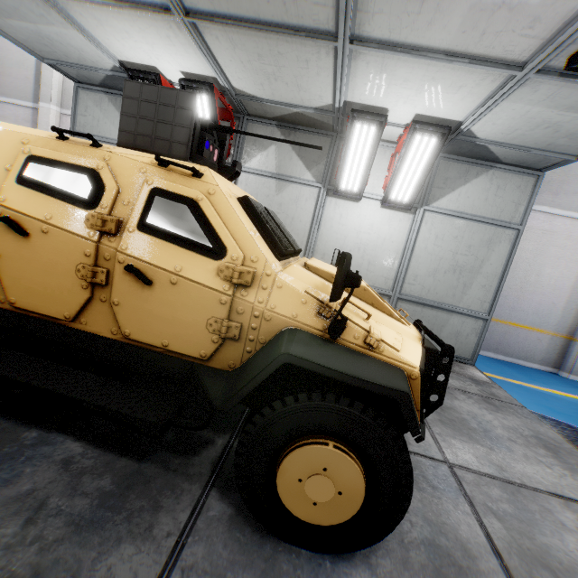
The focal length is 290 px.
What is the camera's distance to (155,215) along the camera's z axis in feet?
6.11

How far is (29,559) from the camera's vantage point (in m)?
1.38

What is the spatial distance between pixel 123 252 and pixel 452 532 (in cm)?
297

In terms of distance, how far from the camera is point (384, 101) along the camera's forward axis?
14.5 feet

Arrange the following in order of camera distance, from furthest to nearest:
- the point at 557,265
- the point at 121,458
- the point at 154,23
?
1. the point at 557,265
2. the point at 154,23
3. the point at 121,458

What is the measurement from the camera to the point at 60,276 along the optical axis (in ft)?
6.35

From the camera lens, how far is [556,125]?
13.1 ft

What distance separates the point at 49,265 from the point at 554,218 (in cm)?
1005

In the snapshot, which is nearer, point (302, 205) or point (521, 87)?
point (521, 87)

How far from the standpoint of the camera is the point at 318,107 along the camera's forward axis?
5109mm

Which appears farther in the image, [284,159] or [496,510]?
[284,159]

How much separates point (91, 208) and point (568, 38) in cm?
421

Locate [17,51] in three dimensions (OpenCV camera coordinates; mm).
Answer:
(-8070, -7076, 8594)

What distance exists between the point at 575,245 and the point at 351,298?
8.67 m

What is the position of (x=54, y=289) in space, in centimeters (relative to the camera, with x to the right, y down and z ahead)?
(-158, 0, 195)

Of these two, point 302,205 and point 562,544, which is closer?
point 562,544

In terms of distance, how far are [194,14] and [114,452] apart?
184 inches

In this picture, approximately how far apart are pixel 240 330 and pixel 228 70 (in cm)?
465

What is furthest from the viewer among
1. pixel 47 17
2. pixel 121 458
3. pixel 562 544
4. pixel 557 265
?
pixel 557 265

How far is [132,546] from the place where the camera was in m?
1.52

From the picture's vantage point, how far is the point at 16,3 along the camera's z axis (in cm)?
407

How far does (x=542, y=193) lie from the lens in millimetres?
7270

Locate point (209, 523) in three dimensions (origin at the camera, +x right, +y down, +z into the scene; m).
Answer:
(-0.47, 1.40, 1.73)
